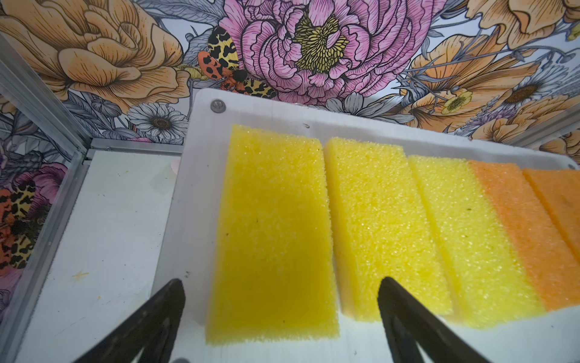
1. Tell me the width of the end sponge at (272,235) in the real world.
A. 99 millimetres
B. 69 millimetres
B
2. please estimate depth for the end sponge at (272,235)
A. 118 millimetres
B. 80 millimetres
A
